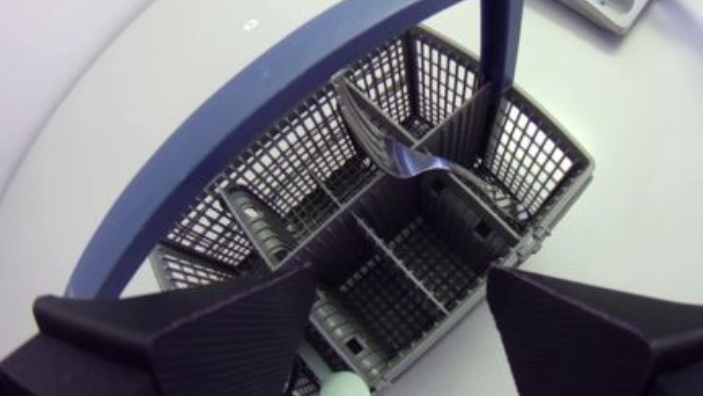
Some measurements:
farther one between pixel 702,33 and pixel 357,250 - pixel 702,33
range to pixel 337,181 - 29 centimeters
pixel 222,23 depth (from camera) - 43 centimeters
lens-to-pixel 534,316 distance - 8 centimeters
